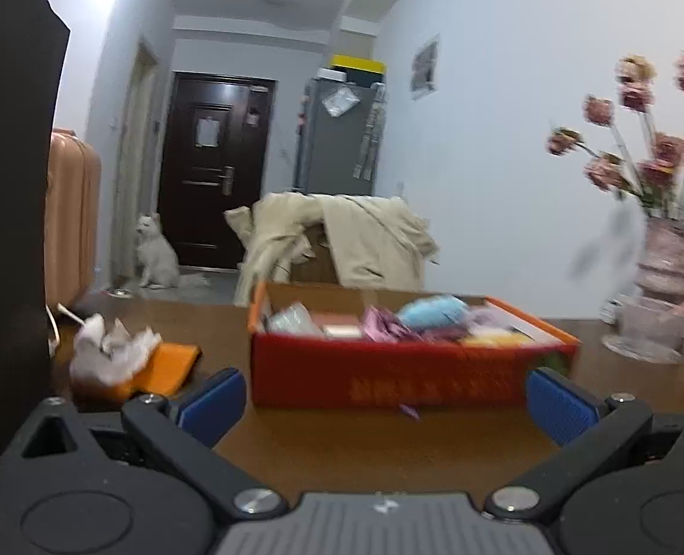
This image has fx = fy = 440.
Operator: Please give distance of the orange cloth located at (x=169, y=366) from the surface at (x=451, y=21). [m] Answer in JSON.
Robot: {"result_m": 2.223}
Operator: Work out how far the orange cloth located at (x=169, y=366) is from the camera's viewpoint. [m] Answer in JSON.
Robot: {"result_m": 0.393}
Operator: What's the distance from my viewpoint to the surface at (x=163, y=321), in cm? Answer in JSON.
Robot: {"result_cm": 57.3}
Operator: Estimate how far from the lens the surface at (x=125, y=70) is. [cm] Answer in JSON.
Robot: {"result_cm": 275.6}
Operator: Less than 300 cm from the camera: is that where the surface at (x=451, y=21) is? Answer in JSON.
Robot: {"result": true}
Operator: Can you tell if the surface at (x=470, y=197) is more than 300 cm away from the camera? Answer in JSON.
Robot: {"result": false}
